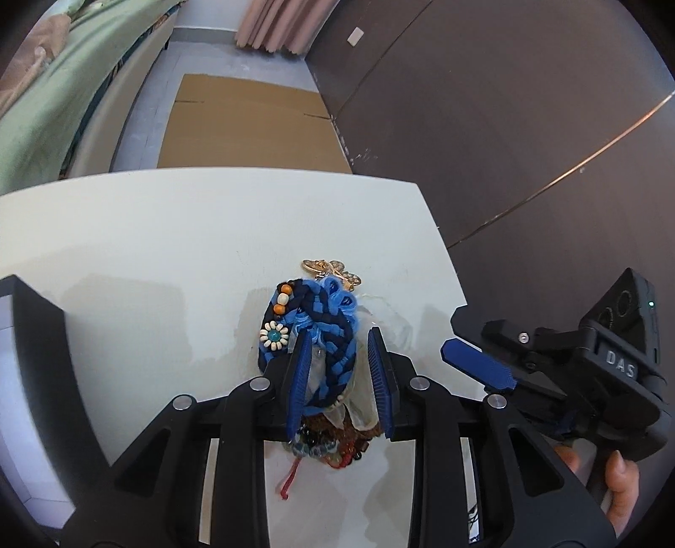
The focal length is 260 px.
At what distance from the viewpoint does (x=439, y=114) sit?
0.601m

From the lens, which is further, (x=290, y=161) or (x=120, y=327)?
(x=290, y=161)

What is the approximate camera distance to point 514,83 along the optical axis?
39.4cm

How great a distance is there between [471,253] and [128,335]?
66.7 centimetres

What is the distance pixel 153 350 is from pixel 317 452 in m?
0.110

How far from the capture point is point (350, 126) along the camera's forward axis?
93.7 cm

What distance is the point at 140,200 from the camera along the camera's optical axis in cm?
13.2

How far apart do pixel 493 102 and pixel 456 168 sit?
0.219 m

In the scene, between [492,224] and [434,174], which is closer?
[492,224]

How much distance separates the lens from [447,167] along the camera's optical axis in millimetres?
615

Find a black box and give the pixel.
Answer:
(38, 337)

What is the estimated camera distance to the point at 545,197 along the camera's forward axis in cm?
40.9

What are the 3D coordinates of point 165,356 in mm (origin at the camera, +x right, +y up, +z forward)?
(-94, -47, 113)

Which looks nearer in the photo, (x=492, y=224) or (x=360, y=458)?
(x=360, y=458)

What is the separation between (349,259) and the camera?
0.199 m

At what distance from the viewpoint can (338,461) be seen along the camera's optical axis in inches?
5.07

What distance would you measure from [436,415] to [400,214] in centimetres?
21.6

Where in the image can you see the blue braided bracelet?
[333,333]

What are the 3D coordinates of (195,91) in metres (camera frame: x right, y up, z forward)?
(-0.566, 0.714, 0.735)
